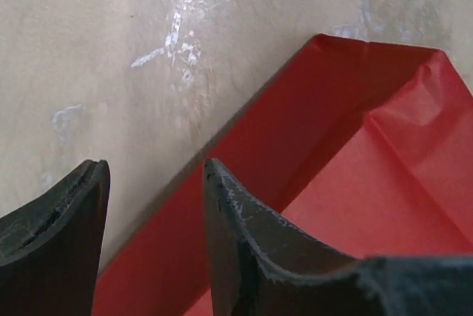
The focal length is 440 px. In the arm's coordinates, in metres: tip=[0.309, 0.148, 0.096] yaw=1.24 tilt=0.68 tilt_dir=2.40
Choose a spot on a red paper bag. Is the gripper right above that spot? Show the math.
Red paper bag: at (359, 146)
Going straight down, the gripper lands at: (110, 107)
Gap right in the picture: about 0.084 m
Gap up in the picture: about -0.001 m
Picture right, in the arm's axes = (cos(yaw), sin(yaw)) = (cos(1.24), sin(1.24)) = (0.325, 0.946)
Picture up, in the arm's axes = (-sin(yaw), cos(yaw)) = (-0.946, 0.325)
Move = gap right * picture right + gap up * picture up = 0.084 * (0.325, 0.946) + (-0.001) * (-0.946, 0.325) = (0.028, 0.079) m
Goal = tip + move = (0.309, 0.148) + (0.028, 0.079) = (0.337, 0.227) m
Distance to move = sqrt(0.028^2 + 0.079^2) = 0.084 m
Lined up (within 0.02 m)? 0.084 >= 0.02, so no
